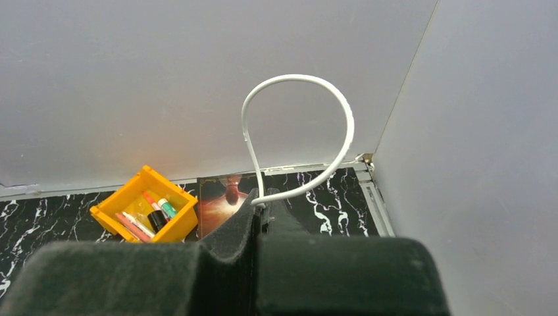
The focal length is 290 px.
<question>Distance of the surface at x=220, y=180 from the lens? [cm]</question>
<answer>61.3 cm</answer>
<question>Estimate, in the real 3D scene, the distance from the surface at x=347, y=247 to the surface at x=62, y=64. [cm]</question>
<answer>53.9 cm</answer>
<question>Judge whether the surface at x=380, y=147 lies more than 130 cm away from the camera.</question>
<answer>No</answer>
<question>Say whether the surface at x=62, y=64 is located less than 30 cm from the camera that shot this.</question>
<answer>No</answer>
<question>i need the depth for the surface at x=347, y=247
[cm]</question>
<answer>3.3 cm</answer>
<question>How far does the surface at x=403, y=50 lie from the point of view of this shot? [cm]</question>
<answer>48.3 cm</answer>
